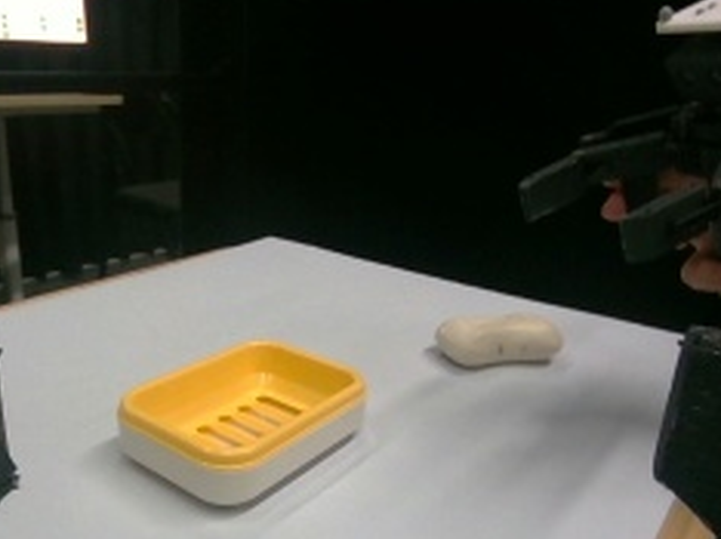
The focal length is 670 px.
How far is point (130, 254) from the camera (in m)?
2.470
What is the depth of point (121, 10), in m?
2.269
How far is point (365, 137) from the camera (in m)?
1.129
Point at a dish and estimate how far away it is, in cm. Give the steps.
Position in the image: (241, 417)
Opposite edges: (143, 464), (360, 377)
Apparent size = √((360 - 143)² + (464 - 377)²) = 234 px
Physical size ≈ 13.5 cm
Depth = focal length × physical size / apparent size = 670 × 13.5 / 234 = 38.7 cm
